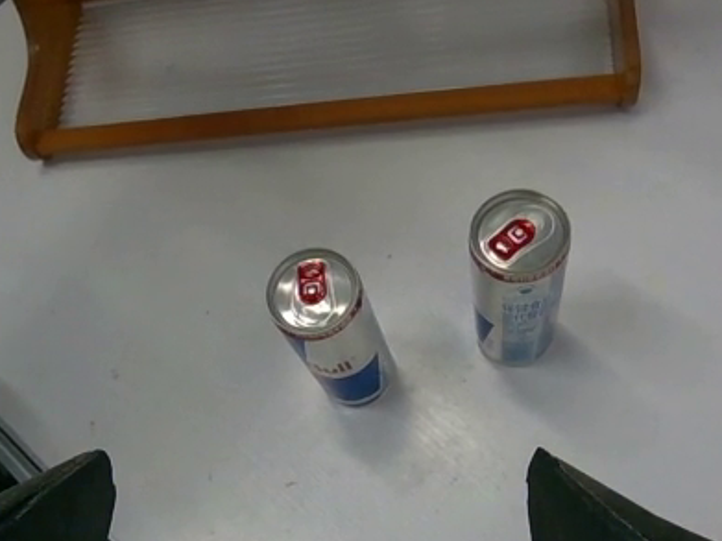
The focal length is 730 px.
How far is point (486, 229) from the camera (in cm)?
38.2
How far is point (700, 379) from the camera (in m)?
0.461
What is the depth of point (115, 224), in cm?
59.4
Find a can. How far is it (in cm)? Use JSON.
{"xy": [320, 309], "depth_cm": 38.4}
